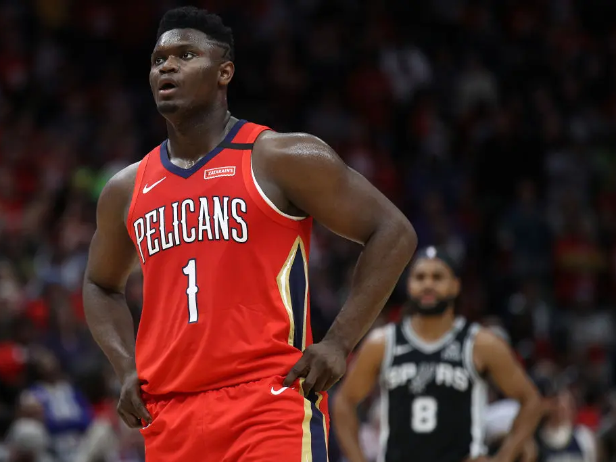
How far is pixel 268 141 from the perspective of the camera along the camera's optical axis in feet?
28.3

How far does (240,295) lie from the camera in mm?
8283

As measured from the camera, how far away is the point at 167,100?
864 centimetres

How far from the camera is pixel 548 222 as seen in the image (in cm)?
2996

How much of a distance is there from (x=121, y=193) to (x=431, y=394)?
216 inches

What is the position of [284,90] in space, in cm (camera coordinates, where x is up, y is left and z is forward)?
(208, 35, 3285)

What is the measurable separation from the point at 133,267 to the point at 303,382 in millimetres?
1813

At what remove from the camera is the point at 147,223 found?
874cm

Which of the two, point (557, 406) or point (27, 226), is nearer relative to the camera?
point (557, 406)

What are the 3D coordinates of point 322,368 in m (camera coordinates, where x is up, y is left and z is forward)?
(-0.51, -0.05, 8.14)

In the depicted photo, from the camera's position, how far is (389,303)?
2774cm

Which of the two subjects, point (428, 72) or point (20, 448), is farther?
point (428, 72)

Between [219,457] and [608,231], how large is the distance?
23.1 m

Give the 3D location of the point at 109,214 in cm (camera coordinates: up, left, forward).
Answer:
(7, 82, 922)

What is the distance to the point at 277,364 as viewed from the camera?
822 cm

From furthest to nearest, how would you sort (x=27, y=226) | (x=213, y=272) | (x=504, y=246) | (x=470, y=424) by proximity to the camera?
(x=504, y=246), (x=27, y=226), (x=470, y=424), (x=213, y=272)

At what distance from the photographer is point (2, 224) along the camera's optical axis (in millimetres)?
23459

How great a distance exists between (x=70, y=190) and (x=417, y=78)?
9444 mm

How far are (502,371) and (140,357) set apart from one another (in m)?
6.12

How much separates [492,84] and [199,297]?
26210 mm

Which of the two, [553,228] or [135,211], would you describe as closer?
[135,211]

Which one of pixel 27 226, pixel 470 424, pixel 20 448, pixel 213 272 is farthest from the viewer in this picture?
pixel 27 226

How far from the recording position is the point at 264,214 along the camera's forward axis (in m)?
8.42
